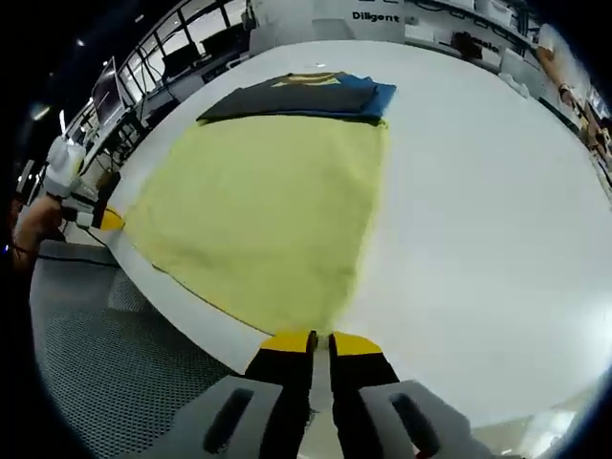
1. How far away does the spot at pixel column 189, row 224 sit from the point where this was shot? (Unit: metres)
0.18m
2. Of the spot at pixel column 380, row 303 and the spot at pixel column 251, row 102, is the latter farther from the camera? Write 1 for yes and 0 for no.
1
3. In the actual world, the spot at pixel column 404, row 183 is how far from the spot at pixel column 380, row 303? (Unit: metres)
0.10m
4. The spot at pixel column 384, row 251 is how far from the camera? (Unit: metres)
0.13m
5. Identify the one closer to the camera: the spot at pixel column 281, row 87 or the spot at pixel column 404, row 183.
the spot at pixel column 404, row 183
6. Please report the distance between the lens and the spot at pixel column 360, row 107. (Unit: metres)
0.22m
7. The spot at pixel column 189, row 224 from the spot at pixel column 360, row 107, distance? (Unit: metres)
0.25m
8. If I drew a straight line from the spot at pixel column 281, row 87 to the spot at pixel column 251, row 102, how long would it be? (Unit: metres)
0.07m
